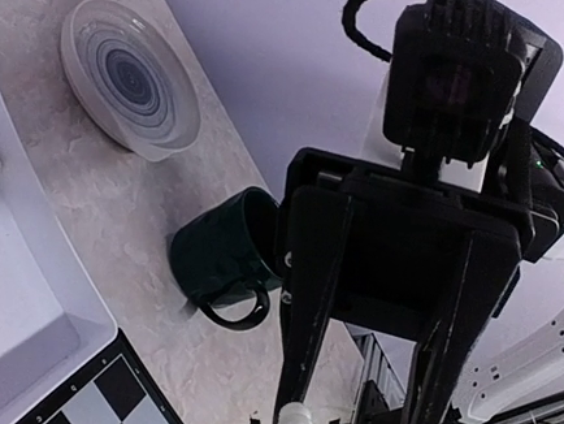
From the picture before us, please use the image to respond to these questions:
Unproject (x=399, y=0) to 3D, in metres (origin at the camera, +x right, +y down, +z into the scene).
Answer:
(0.166, -0.300, 0.591)

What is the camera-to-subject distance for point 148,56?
47.8 cm

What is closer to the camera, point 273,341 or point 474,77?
point 474,77

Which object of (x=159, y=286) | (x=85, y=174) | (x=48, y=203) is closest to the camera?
(x=48, y=203)

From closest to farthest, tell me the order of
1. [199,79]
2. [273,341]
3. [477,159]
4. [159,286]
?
1. [477,159]
2. [159,286]
3. [273,341]
4. [199,79]

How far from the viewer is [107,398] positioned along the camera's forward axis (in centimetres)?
25.1

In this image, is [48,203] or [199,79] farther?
[199,79]

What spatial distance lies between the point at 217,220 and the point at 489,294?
0.870 ft

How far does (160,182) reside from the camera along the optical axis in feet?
1.397

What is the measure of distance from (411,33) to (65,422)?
0.247m

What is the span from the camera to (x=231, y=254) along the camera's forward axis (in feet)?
1.179

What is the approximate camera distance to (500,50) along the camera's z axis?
3.98 inches

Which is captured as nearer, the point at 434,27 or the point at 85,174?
the point at 434,27

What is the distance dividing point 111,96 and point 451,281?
0.353 m

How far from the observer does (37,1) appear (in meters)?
0.356

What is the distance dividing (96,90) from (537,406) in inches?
32.64

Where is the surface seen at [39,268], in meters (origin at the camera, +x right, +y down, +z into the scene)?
(-0.154, 0.036, 0.263)

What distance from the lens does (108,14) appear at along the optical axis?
0.431m

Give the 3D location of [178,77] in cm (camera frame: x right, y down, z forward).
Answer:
(-11.9, -15.5, 50.5)

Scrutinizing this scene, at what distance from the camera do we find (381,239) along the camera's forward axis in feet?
0.494

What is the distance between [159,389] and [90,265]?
0.100 meters

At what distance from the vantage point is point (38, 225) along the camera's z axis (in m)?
0.256

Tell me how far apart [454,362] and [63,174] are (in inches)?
11.71
